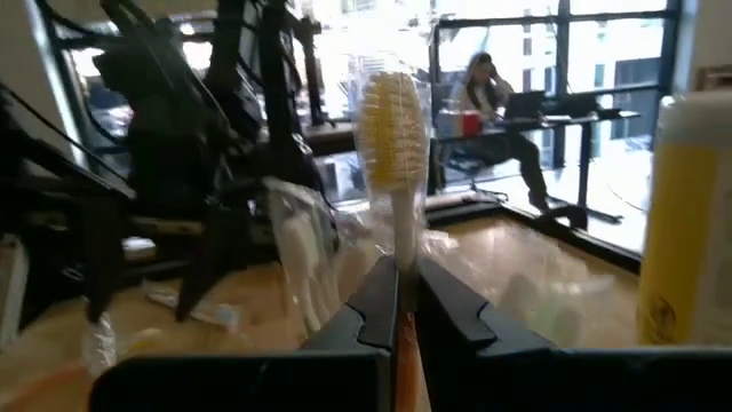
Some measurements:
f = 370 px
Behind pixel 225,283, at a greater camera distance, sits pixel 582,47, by 3.14 metres.
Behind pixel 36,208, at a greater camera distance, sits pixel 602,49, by 3.46 metres.
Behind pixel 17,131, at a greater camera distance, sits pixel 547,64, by 3.17 metres.
